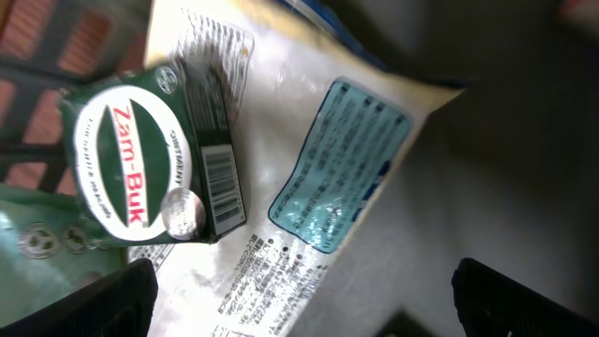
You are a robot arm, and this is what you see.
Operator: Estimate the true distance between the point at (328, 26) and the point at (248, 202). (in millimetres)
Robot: approx 71 mm
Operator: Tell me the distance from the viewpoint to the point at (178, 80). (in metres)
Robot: Roughly 0.10 m from the viewpoint.
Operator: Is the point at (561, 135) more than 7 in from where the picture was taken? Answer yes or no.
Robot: no
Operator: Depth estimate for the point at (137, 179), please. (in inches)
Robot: About 4 in.
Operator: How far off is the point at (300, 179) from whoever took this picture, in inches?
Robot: It's about 4 in away.
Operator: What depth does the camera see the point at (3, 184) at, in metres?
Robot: The point at (3, 184) sits about 0.12 m away.
